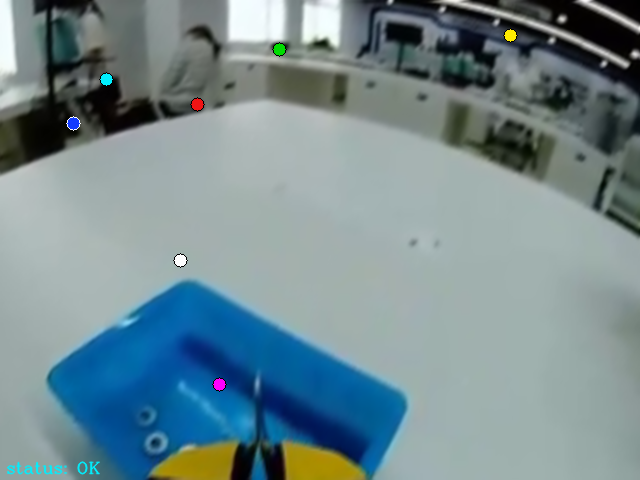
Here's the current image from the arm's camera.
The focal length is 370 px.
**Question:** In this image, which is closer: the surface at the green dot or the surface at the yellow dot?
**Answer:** The surface at the yellow dot.

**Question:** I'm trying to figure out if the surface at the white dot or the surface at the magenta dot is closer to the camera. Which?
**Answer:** The surface at the magenta dot.

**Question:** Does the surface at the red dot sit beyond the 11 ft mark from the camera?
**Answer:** No.

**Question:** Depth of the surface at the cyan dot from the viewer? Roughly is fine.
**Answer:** About 6 ft.

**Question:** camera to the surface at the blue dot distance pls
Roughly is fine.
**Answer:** About 6 ft.

